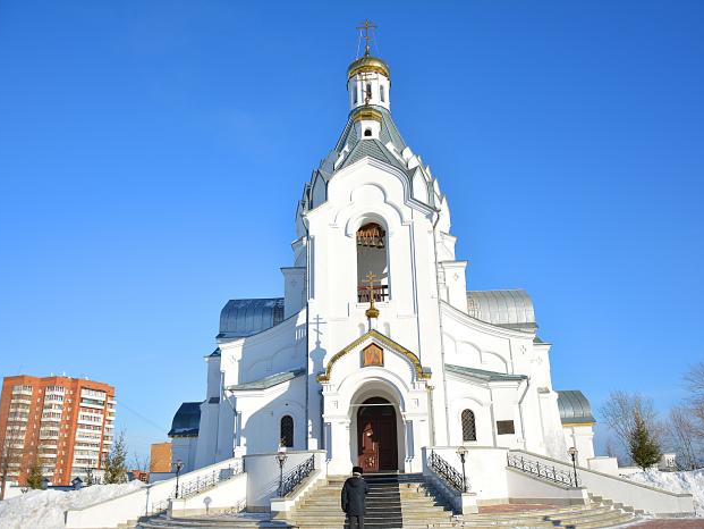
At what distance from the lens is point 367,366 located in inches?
743

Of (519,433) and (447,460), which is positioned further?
(519,433)

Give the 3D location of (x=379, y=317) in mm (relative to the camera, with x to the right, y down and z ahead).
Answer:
(935, 1803, 21097)

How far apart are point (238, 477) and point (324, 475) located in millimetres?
2554

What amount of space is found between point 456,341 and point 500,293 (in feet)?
21.4

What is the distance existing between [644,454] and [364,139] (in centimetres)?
2003

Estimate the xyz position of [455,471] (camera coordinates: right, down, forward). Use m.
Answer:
(2.63, 5.27, 15.66)

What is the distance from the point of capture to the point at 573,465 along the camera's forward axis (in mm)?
16626

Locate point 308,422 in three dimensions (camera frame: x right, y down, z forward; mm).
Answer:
(-1393, 5127, 20025)

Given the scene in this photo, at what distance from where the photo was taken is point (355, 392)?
19.2 metres

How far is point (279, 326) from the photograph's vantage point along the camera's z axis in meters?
23.5

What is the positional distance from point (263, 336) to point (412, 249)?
673 cm

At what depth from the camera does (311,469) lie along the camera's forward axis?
1722cm

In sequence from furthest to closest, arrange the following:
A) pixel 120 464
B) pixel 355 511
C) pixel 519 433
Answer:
pixel 120 464 → pixel 519 433 → pixel 355 511

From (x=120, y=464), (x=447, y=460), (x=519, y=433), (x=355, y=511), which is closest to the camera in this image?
(x=355, y=511)

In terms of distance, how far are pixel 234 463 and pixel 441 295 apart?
11.0m

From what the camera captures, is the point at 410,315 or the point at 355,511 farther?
the point at 410,315

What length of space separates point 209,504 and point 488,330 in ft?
39.8

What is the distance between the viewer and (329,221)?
2236 centimetres

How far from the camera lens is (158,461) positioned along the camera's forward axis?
53.1 meters

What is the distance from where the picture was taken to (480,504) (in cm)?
1674

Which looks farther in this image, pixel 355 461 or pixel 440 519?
pixel 355 461

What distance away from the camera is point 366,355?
18.9m
